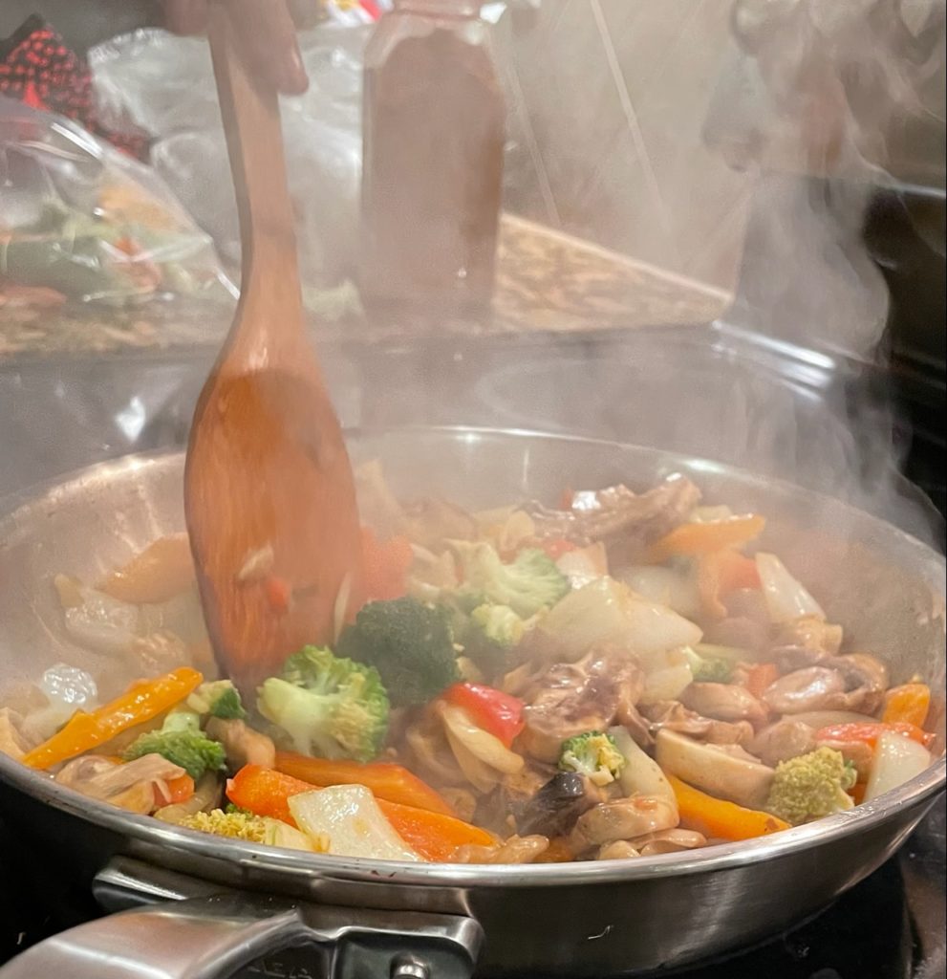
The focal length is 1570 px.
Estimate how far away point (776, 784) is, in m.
0.454
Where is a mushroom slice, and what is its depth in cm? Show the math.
Position in the image: (714, 768)
Endpoints: (656, 744), (769, 789)
Span in the image = √((769 - 656)² + (789 - 744)²) = 122 px
Physical span ≈ 3.6 cm
Distance from the camera = focal length × physical span / span in the image = 1570 × 3.6 / 122 = 46.3 cm
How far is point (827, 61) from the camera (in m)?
0.672
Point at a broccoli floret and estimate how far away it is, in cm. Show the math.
Position in the image: (251, 828)
Endpoints: (185, 816), (326, 844)
Span in the image = √((326 - 185)² + (844 - 816)²) = 144 px
Physical span ≈ 3.7 cm
Distance from the camera = focal length × physical span / span in the image = 1570 × 3.7 / 144 = 40.3 cm
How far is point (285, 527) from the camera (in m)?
0.502
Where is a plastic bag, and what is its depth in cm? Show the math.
Position in the image: (199, 143)
Endpoints: (93, 49), (357, 200)
Span in the image = √((357 - 93)² + (200 - 49)²) = 304 px
Physical span ≈ 13.6 cm
Distance from the camera = focal length × physical span / span in the image = 1570 × 13.6 / 304 = 70.2 cm
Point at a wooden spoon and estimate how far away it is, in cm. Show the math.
Position in the image: (267, 423)
Endpoints: (218, 2), (277, 667)
Span in the image = √((277 - 218)² + (667 - 2)²) = 668 px
Physical span ≈ 21.3 cm
Distance from the camera = focal length × physical span / span in the image = 1570 × 21.3 / 668 = 50.1 cm
